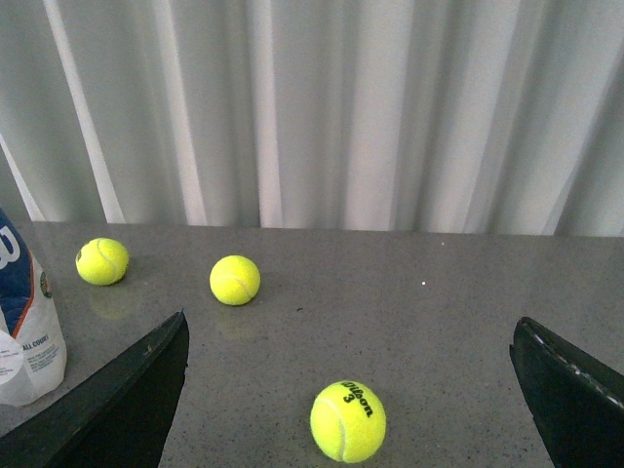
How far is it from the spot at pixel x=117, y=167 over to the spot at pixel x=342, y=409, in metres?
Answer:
about 0.570 m
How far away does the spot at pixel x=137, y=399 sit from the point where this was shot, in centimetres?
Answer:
about 7.6 cm
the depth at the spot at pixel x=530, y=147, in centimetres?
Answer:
about 68.3 cm
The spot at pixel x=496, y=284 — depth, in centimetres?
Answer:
about 59.5 cm
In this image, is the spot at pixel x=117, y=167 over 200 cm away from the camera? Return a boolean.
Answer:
false
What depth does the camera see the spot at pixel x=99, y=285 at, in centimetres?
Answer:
about 56.6 cm
